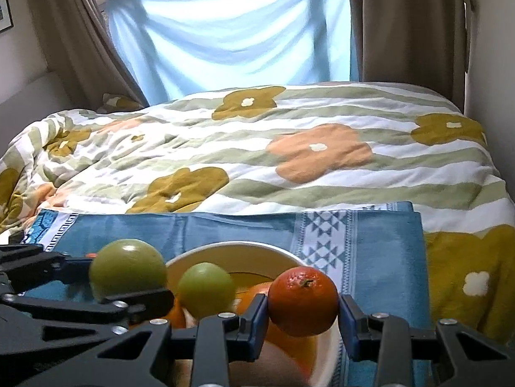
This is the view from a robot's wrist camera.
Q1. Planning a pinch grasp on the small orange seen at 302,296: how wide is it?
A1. 3 cm

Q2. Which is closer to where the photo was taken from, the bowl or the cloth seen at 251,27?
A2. The bowl

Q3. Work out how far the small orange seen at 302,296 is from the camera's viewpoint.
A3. 13 cm

